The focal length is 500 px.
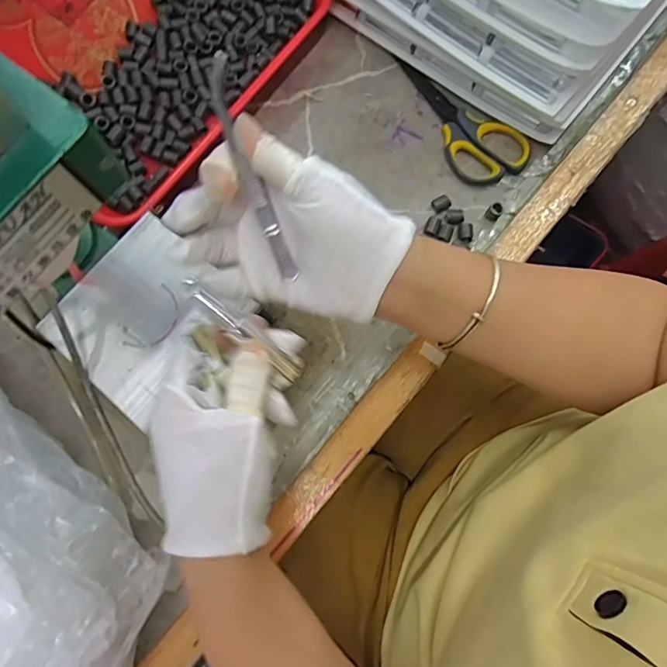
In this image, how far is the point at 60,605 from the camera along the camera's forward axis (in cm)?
26.1

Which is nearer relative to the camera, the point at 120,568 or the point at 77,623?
the point at 77,623

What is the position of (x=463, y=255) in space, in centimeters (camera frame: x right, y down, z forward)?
(7.8, -4.7, 29.9)

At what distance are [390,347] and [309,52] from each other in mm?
287

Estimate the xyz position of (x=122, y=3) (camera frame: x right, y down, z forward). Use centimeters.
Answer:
(-18.9, -29.6, 44.7)

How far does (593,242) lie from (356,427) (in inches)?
31.98

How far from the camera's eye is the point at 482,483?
0.386 meters

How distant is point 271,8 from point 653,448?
467 mm

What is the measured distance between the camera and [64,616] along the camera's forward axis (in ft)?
0.851

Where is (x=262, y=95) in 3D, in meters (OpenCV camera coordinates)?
(-0.066, -0.220, 0.461)

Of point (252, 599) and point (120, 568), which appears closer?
point (252, 599)

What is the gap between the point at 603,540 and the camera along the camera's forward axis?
225 millimetres

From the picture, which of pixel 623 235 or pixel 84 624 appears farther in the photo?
pixel 623 235

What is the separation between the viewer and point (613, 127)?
16.27 inches

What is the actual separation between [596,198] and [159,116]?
2.834ft

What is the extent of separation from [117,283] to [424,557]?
1.040 ft

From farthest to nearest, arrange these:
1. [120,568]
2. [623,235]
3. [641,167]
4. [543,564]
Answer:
[623,235] → [641,167] → [120,568] → [543,564]

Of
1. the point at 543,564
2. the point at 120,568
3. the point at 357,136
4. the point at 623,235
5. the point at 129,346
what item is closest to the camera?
the point at 543,564

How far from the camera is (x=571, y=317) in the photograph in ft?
0.977

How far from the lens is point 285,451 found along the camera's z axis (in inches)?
15.26

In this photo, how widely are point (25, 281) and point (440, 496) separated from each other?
1.167ft

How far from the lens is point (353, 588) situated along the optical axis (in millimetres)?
420

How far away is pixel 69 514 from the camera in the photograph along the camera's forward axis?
0.987 ft
